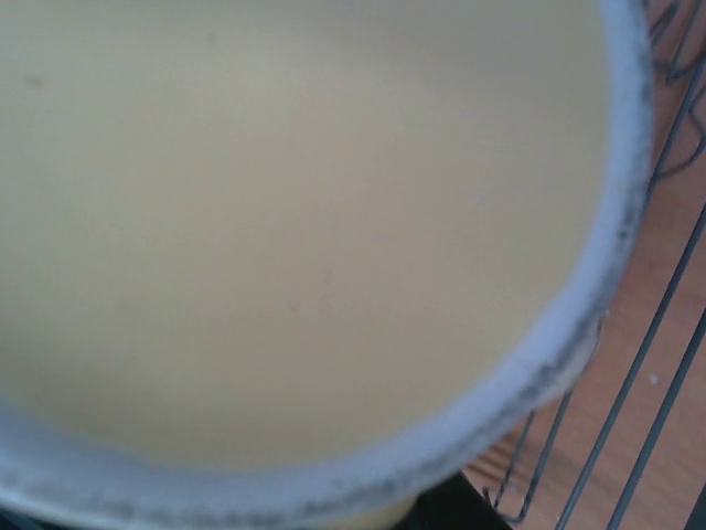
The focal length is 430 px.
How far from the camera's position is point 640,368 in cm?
26.9

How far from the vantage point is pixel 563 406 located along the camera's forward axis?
0.273m

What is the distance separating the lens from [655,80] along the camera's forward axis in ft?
0.936

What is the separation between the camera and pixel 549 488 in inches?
10.58

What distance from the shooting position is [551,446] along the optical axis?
0.271m

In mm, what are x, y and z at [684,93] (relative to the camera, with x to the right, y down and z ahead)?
(219, -112, 282)

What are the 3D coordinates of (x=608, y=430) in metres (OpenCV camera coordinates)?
(0.160, 0.104, 0.267)

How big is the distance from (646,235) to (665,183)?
1.43 inches

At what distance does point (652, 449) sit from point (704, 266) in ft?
0.391

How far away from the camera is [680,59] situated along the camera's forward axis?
0.284 meters

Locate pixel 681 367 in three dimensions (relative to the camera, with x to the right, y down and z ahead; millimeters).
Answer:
(205, 65, 266)

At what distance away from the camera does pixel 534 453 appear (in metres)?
0.271

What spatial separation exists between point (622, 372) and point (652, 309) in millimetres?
44

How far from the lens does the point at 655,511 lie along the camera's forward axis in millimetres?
260

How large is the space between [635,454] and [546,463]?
0.177ft

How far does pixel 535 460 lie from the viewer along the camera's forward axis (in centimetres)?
27.1

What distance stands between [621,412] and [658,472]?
40mm
